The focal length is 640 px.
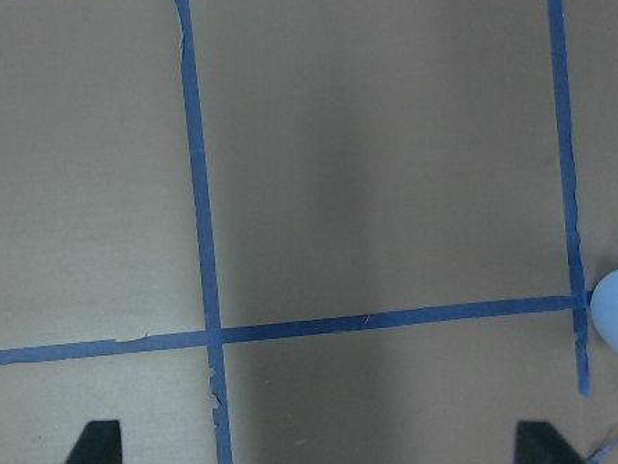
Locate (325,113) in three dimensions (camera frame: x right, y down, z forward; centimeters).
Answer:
(1.1, -7.8, 41.8)

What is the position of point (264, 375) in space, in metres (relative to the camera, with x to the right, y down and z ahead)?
(-0.029, 0.094, 0.425)

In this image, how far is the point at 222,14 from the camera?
16.05 inches

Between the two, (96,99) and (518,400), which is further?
(518,400)

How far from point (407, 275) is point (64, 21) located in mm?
277

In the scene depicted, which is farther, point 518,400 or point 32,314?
point 518,400

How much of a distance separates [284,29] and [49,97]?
15.8 cm

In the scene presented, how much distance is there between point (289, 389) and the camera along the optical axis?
427 mm

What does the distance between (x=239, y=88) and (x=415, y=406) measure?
23.9 centimetres

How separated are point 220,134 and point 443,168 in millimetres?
148

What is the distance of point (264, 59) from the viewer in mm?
412

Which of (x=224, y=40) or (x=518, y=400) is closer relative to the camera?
(x=224, y=40)

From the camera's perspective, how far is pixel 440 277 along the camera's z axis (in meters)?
0.431

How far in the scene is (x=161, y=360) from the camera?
418 millimetres

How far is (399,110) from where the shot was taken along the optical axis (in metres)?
0.421

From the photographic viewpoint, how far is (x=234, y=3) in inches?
16.05

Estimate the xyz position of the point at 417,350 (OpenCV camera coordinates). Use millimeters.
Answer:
(71, 78, 433)

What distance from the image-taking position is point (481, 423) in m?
0.440

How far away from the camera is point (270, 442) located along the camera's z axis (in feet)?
1.404

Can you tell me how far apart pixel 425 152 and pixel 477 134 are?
3.6 centimetres

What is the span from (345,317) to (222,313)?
80 mm
